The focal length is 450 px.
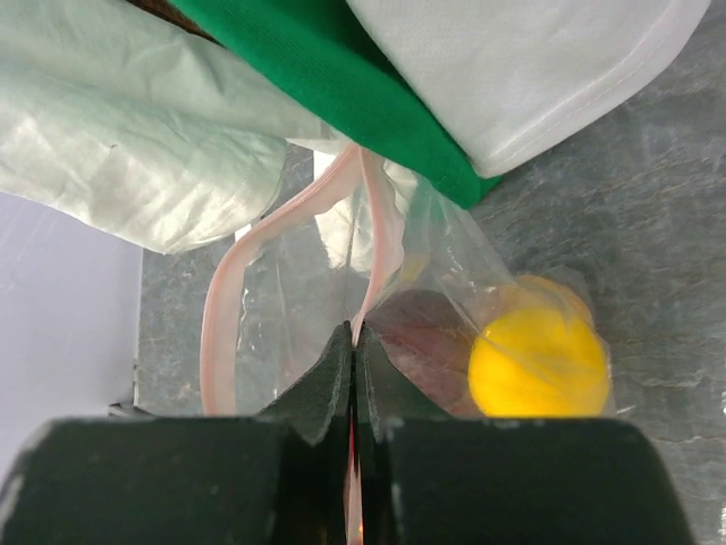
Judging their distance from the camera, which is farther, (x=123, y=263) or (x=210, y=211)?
(x=123, y=263)

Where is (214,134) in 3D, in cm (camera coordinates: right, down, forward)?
(-7.9, -7.5, 23.8)

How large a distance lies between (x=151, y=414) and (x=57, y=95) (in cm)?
63.2

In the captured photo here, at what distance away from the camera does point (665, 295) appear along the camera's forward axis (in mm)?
312

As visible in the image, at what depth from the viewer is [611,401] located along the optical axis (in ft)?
1.07

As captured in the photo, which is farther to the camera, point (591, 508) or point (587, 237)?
point (587, 237)

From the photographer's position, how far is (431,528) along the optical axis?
29 millimetres

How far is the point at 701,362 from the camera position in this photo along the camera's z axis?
11.76 inches

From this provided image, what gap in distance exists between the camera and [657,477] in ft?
0.10

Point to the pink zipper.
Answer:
(222, 317)

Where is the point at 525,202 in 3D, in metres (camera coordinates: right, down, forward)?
(0.139, -0.060, 0.372)

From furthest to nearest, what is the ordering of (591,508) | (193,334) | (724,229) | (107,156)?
(193,334)
(724,229)
(107,156)
(591,508)

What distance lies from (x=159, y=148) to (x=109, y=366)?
698 mm

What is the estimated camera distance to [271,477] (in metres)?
0.03

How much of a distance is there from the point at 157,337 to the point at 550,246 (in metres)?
0.60

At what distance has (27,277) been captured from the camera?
66.8 centimetres

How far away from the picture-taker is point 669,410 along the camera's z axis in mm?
308

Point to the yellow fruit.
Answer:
(533, 363)

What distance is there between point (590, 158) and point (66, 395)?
2.679 feet
